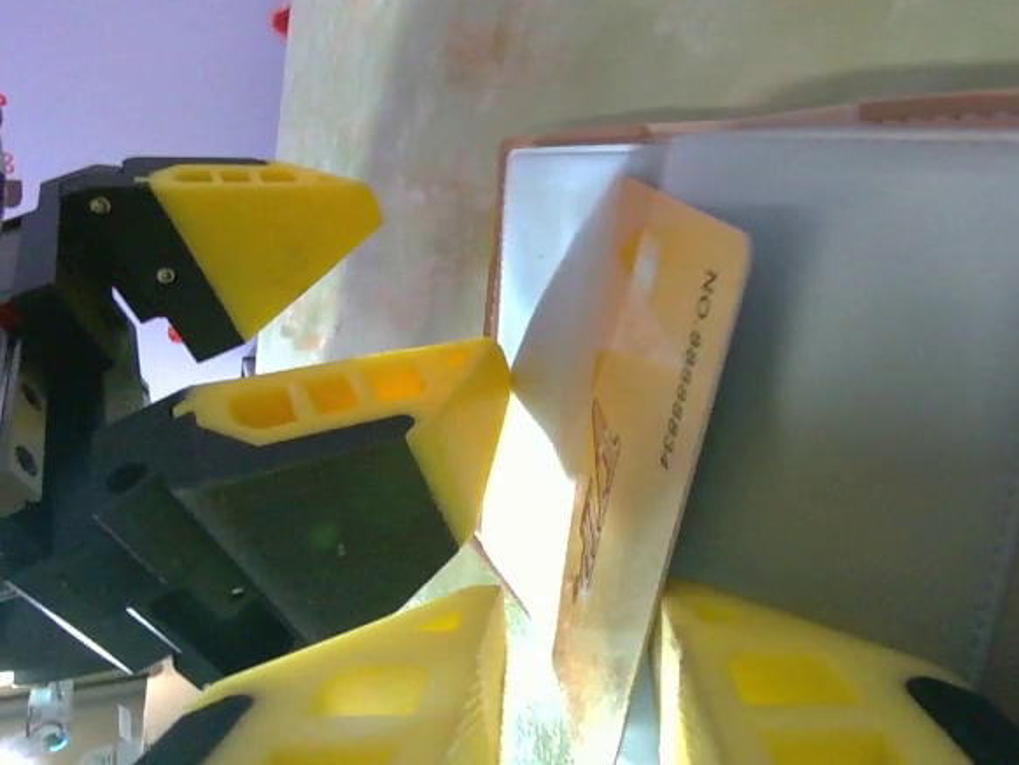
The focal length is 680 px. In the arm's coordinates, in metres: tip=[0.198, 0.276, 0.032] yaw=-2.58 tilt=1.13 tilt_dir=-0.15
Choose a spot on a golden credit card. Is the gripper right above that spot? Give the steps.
Golden credit card: at (648, 450)
Going straight down, the gripper lands at: (722, 592)
Gap right in the image ≈ 0.002 m
Gap up in the image ≈ 0.021 m
Image right, in the arm's axes = (cos(yaw), sin(yaw)) = (cos(-2.58), sin(-2.58)) = (-0.846, -0.533)
Image up, in the arm's axes = (-sin(yaw), cos(yaw)) = (0.533, -0.846)
Move = gap right × image right + gap up × image up = 0.002 × (-0.846, -0.533) + 0.021 × (0.533, -0.846) = (0.010, -0.019) m
New position = tip + move = (0.198, 0.276) + (0.010, -0.019) = (0.208, 0.257) m
Distance to move = √(0.010² + (-0.019)²) = 0.021 m
Lined up (within 0.02 m)? 0.021 ≥ 0.02, so no
